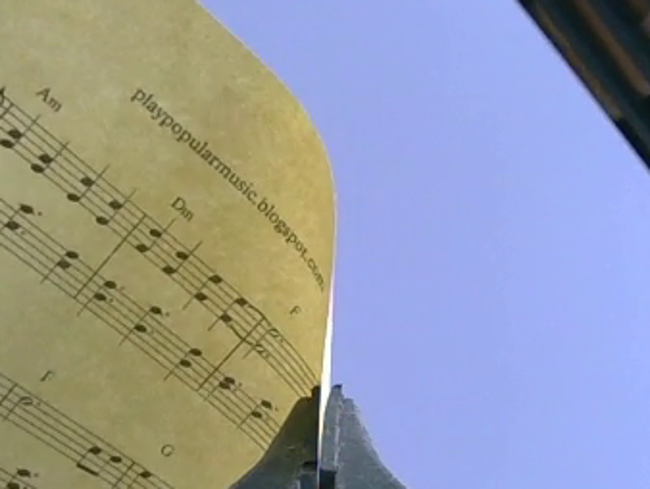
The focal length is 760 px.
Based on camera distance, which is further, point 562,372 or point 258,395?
point 562,372

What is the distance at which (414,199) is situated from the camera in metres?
0.720

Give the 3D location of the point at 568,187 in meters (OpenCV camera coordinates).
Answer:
(0.240, -0.055, 0.741)

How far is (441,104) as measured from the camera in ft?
2.408

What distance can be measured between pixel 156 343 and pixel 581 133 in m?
0.647

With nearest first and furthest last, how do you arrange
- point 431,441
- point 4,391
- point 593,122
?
point 4,391, point 431,441, point 593,122

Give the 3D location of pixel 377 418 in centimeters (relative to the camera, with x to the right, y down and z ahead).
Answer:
(5.0, 16.3, 69.4)

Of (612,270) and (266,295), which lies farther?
(612,270)

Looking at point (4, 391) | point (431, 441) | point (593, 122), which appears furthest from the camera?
point (593, 122)

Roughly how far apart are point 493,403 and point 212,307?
567mm

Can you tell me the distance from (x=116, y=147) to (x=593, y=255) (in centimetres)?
63.3

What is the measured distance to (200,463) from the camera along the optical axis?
0.636ft

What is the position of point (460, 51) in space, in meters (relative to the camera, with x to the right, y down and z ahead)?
(0.132, -0.185, 0.743)

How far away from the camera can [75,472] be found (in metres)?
0.187

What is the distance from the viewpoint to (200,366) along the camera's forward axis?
19.4cm

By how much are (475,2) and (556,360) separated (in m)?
0.357

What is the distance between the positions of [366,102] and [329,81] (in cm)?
3.9

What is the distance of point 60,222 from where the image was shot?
187 millimetres

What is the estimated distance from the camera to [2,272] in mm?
184

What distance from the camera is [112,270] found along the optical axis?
0.189 metres

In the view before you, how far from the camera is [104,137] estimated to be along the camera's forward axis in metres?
0.190

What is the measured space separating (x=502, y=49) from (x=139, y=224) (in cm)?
62.8

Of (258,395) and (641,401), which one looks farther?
(641,401)
